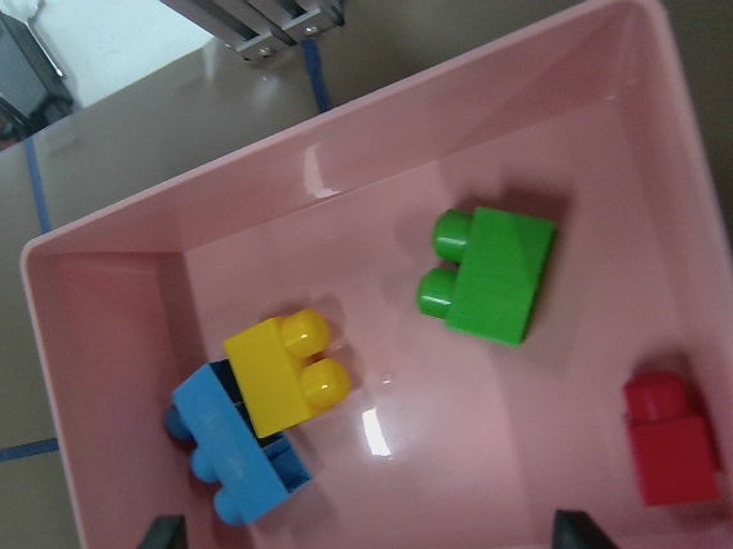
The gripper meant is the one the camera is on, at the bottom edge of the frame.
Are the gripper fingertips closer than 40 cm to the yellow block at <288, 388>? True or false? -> True.
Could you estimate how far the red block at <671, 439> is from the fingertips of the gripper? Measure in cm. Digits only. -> 18.5
